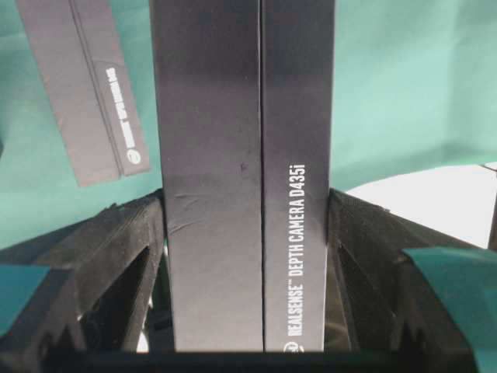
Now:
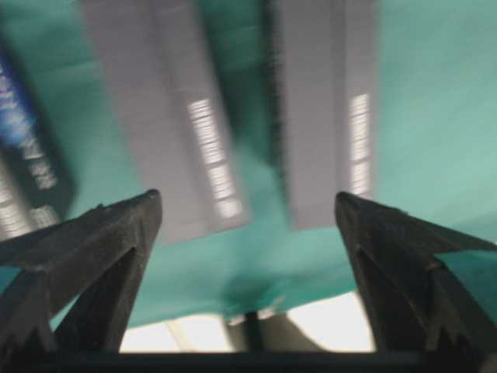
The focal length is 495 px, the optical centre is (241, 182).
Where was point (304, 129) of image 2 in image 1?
hidden
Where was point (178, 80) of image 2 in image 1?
[92, 52]
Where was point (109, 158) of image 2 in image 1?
[32, 118]
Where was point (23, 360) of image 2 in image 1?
on the gripper
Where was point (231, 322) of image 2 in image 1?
hidden
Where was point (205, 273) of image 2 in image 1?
hidden
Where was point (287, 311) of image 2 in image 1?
hidden
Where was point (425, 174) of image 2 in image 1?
hidden
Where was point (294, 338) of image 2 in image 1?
hidden
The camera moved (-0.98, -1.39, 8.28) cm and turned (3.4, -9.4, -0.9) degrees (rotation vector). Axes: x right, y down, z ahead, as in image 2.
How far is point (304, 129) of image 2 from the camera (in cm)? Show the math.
Match in image 1: hidden, so can't triangulate
Depth by eye ≈ 27.7 cm
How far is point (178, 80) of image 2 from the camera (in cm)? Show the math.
Match in image 1: (92, 52)
Lens distortion: small
Without the rotation = (92, 52) rotated by (-3.4, 9.4, 0.9) degrees = (180, 85)
Disparity in y = 85 - 80 = 5 px, too small to triangulate
Depth by eye ≈ 25.2 cm
